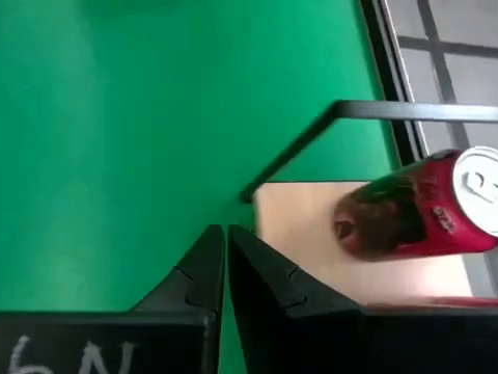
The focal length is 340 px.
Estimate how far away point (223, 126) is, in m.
0.367
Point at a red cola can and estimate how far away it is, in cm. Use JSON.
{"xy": [448, 206], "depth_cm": 19.2}
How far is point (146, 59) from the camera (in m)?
0.375
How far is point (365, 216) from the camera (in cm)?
25.6
